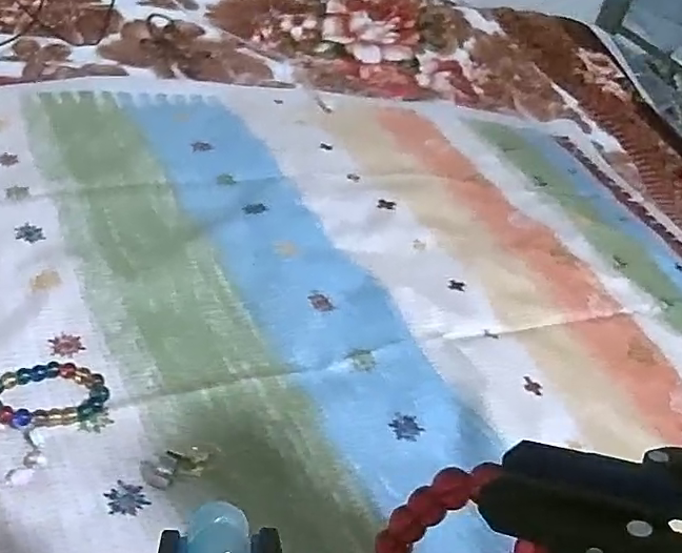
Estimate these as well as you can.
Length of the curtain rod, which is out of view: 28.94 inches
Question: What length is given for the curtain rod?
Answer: 28.94 inches

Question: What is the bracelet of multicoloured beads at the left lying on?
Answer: the striped cloth

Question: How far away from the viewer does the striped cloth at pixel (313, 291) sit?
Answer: 49.1 cm.

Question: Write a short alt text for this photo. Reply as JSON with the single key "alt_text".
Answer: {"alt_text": "Beaded jewellery on a colourful striped cloth, with a black gripper holding red beads and a floral fabric behind"}

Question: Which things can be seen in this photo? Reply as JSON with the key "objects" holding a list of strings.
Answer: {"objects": ["striped cloth", "floral fabric", "multicoloured bead bracelet", "string of red beads", "black gripper", "small shiny object", "light blue rounded object"]}

